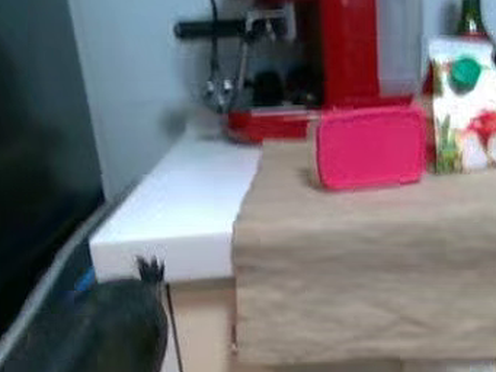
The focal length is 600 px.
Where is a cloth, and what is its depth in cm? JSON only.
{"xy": [434, 269], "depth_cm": 43.1}
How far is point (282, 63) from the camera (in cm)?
84.3
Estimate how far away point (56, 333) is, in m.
0.075
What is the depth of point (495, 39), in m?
0.886
